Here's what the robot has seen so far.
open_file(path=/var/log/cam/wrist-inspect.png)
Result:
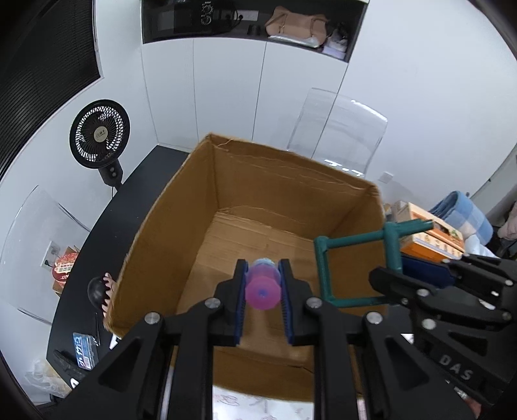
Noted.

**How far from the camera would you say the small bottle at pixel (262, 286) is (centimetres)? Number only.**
9.1

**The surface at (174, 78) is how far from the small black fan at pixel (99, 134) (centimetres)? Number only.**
83.6

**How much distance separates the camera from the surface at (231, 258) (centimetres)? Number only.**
39.5

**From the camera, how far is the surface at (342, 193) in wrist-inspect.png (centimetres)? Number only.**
30.7

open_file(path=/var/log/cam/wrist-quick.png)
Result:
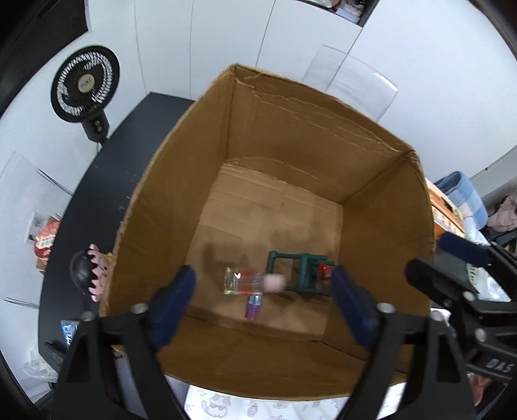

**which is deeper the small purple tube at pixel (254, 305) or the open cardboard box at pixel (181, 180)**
small purple tube

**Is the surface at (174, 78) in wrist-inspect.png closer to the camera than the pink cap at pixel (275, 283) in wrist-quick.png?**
No.

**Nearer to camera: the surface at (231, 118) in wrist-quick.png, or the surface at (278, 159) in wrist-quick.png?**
surface at (231, 118) in wrist-quick.png

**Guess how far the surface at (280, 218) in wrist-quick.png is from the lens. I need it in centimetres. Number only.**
35.8

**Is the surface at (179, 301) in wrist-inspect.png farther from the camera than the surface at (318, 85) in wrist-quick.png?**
No.

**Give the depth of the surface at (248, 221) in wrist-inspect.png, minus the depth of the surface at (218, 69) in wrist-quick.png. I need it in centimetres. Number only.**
-50.7

